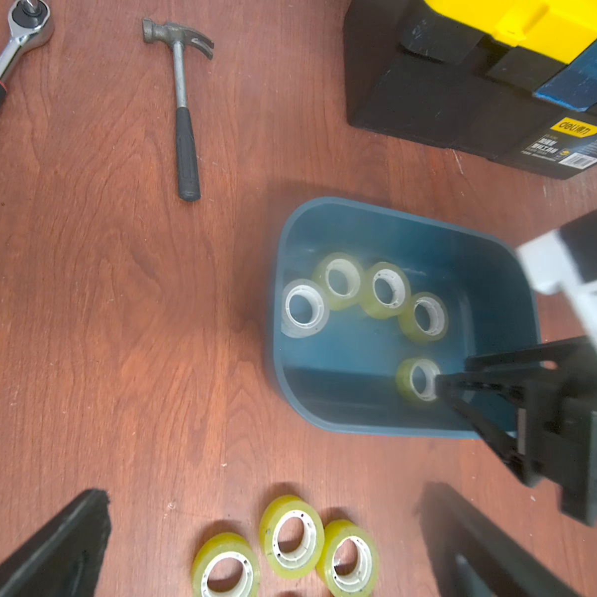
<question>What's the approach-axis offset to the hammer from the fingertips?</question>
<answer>roughly 0.331 m</answer>
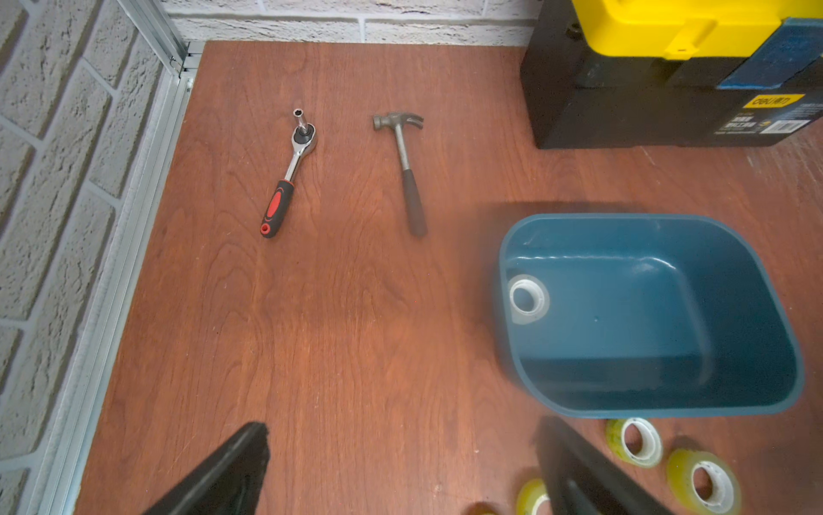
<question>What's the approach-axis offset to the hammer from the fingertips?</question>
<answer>roughly 0.356 m</answer>
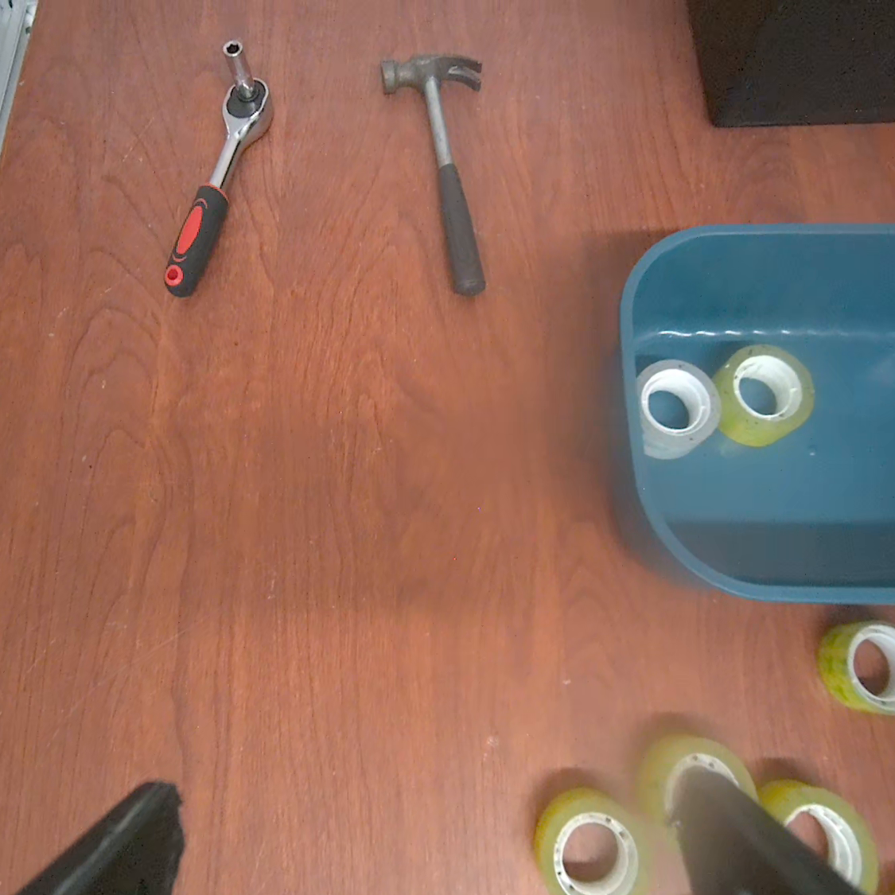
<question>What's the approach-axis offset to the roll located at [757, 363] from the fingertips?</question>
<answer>roughly 0.221 m</answer>
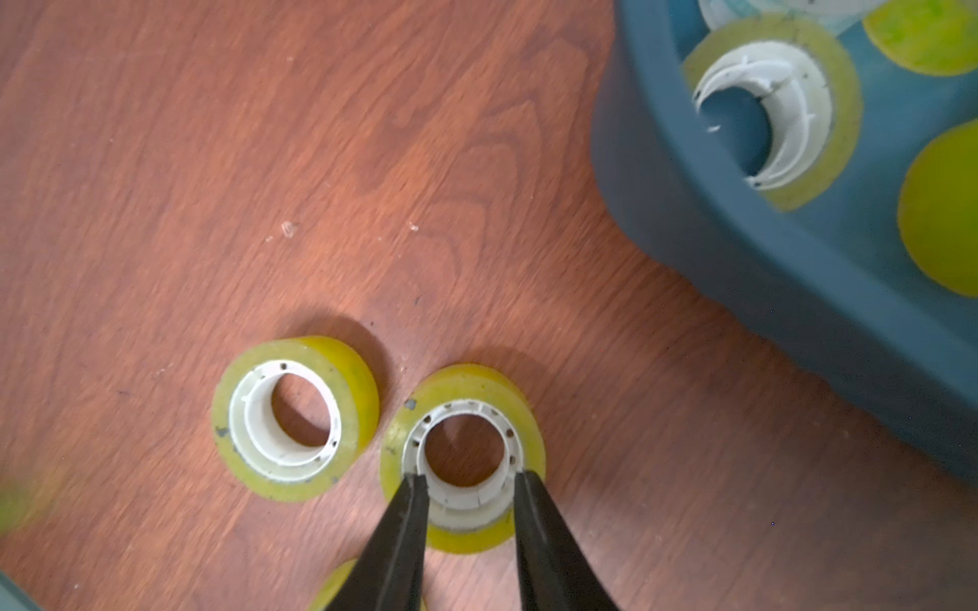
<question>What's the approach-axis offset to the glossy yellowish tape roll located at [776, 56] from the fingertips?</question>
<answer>roughly 0.048 m</answer>
